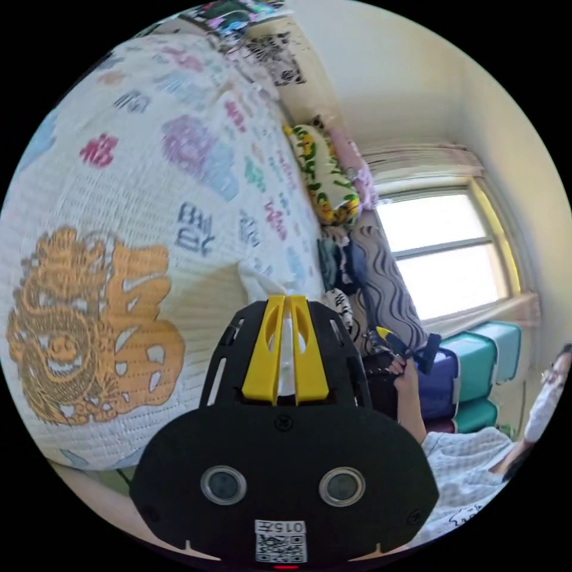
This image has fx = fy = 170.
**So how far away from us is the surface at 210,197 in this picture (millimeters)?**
I'd estimate 217 millimeters.

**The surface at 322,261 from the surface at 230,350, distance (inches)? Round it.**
About 35 inches.

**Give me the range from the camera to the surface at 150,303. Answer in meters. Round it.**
Its depth is about 0.13 meters.

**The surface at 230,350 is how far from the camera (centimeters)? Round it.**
Depth: 8 centimeters.

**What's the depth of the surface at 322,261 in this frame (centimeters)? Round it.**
92 centimeters, roughly.

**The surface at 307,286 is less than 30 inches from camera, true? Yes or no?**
yes

